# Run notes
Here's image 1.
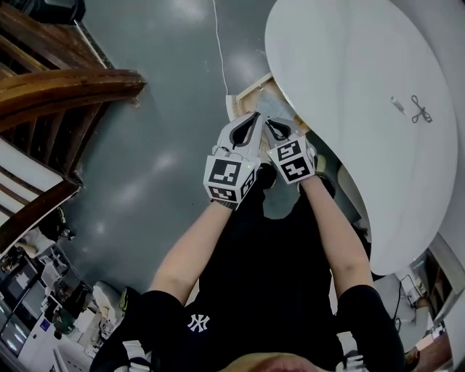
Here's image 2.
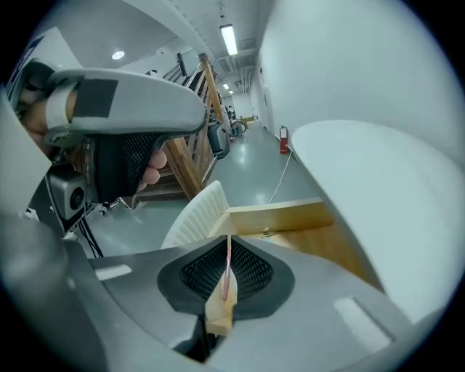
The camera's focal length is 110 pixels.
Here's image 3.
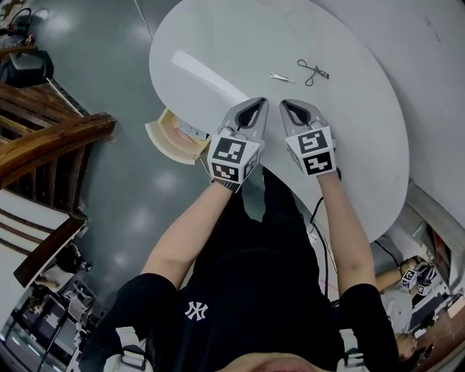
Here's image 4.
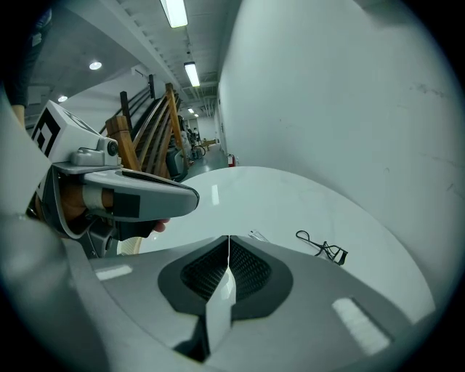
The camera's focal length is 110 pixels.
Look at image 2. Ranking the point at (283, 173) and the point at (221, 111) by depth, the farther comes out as the point at (221, 111).
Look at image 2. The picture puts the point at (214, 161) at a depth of 191.2 centimetres.
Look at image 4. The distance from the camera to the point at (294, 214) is 23.7 centimetres.
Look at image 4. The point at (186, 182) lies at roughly 45.8 centimetres from the camera.
